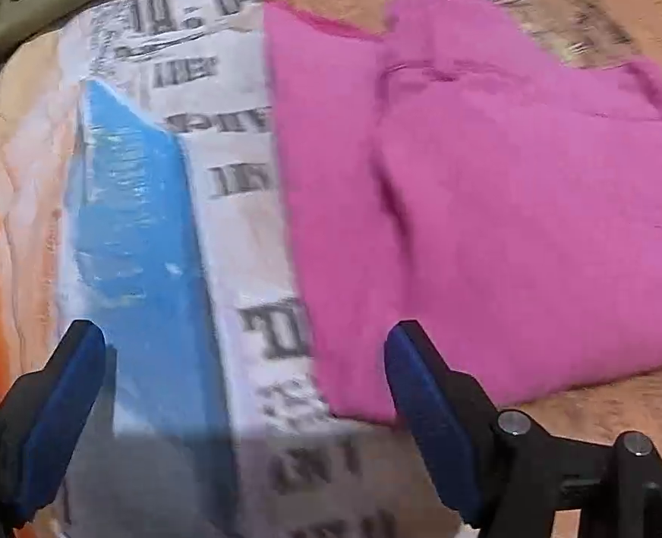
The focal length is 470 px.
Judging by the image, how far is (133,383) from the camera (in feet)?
0.401

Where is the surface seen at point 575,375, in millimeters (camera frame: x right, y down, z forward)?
(74, 34, 125)

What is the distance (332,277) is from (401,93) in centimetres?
7.2

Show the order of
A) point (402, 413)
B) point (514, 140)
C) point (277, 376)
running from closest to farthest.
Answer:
1. point (402, 413)
2. point (277, 376)
3. point (514, 140)

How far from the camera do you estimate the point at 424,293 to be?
0.134 m

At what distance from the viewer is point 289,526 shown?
10.8cm

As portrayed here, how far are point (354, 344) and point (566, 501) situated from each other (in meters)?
0.073

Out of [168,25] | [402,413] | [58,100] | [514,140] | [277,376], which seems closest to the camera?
[402,413]

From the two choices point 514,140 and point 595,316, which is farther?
point 514,140

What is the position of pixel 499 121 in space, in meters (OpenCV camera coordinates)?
(0.061, -0.049, 0.152)

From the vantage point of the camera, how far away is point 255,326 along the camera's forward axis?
5.25 inches

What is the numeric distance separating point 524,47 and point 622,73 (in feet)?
0.302

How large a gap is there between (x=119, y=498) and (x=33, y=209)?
12.0 cm

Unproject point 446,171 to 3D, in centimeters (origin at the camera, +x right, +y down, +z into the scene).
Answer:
(3.8, -3.0, 14.5)

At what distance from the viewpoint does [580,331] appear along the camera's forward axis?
0.126 meters

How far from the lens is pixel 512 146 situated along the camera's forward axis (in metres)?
0.149

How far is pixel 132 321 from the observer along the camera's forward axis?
0.132 meters

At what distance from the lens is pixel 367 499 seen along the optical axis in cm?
11.2

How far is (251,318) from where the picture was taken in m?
0.135

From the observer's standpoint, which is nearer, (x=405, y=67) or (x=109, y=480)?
(x=109, y=480)

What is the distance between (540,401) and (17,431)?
0.436ft

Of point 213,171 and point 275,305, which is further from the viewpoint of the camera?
point 213,171

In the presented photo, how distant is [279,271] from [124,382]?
58 mm
